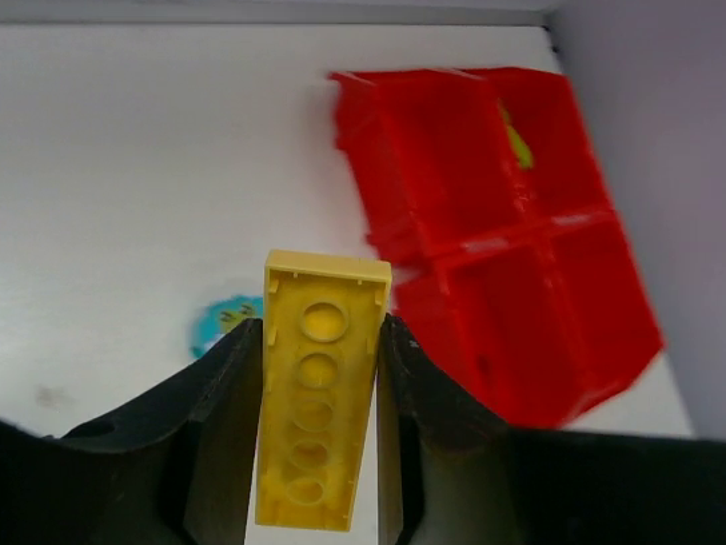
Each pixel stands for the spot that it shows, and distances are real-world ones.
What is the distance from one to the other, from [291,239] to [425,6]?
12.86 inches

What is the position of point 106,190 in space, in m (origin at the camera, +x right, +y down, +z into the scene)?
(-0.181, -0.058, 0.355)

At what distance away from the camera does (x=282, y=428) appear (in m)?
0.15

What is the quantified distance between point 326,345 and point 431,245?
0.882 feet

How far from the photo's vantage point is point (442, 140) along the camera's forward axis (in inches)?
20.03

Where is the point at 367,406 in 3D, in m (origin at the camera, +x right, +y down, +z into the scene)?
(0.001, 0.037, 0.143)

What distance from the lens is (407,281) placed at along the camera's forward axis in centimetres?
43.4

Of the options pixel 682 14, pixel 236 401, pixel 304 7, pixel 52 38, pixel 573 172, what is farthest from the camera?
pixel 682 14

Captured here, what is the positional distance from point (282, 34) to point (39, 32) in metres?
0.19

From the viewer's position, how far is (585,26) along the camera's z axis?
2.230 feet

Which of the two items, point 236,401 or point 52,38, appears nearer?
point 236,401

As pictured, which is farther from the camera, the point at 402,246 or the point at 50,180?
the point at 402,246

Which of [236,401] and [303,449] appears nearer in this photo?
[236,401]

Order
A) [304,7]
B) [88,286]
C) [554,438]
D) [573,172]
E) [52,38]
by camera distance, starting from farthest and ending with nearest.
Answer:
1. [573,172]
2. [304,7]
3. [52,38]
4. [88,286]
5. [554,438]

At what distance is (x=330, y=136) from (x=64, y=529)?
17.08 inches

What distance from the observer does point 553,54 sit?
25.12 inches

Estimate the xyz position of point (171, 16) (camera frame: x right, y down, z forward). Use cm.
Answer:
(-15.6, -20.8, 41.2)

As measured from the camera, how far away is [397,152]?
0.41 metres

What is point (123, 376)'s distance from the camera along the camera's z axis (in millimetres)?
336

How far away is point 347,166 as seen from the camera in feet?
1.50

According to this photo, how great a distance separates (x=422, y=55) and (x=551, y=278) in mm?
260

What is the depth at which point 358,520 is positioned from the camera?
0.39m

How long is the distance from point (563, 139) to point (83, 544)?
0.56 metres
